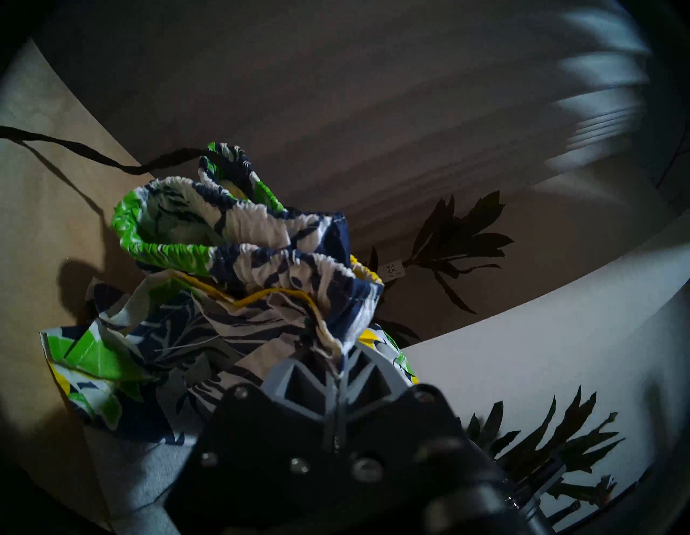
| pixel (447, 127) ↔ pixel (371, 142) distance (centimetres) | 29 |
| distance from camera to pixel (263, 32) (centimetres) | 53 |
| less depth (pixel (199, 131) vs pixel (371, 142)) | pixel (199, 131) |
| farther object (pixel (507, 372) | pixel (447, 127)) | pixel (447, 127) |
| pixel (385, 91) z distance from camera (centimetres) | 73 |
| pixel (389, 196) distance from lens (centimetres) | 112 |
